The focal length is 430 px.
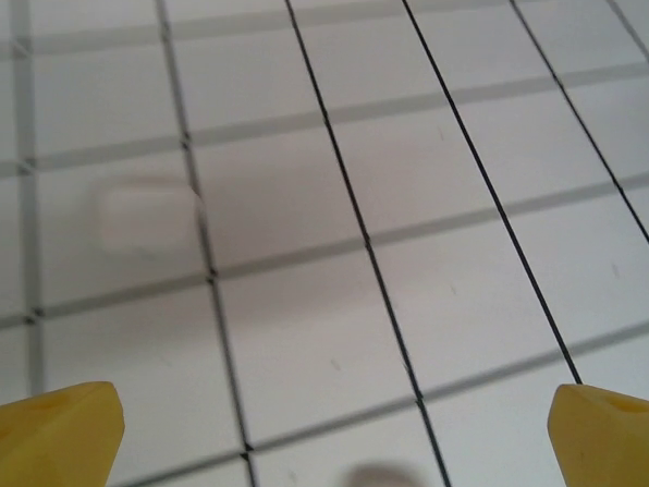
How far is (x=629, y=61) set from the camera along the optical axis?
0.37m

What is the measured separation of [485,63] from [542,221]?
14.3 cm

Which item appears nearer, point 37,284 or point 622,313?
point 37,284

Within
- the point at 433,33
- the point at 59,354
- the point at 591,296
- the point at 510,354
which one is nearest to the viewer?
the point at 59,354

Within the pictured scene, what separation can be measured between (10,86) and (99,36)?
0.07 m

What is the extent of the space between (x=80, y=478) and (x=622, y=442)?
0.326ft

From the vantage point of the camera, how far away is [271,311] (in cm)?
25.6

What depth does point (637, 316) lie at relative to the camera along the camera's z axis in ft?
0.91

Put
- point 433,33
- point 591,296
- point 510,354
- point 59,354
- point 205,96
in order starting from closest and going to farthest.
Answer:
point 59,354, point 510,354, point 591,296, point 205,96, point 433,33

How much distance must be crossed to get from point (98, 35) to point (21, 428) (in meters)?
0.33

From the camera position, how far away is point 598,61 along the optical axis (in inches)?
14.39

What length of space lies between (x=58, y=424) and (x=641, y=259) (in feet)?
1.14

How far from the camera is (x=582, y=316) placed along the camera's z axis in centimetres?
27.4

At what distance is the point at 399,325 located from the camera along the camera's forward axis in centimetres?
26.0

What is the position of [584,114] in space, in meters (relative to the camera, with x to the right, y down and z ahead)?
(0.208, -0.103, 0.340)

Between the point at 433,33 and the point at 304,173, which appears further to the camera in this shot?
the point at 433,33

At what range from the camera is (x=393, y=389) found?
0.25 meters

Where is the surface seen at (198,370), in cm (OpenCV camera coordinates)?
(-7.0, 7.1, 23.9)

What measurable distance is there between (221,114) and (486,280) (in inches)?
8.40

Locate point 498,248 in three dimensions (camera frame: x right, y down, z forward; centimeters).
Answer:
(11.6, 0.4, 28.7)

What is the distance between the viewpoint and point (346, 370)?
9.73 inches

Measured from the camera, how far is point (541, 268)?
0.934 ft

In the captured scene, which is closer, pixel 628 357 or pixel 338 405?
pixel 338 405
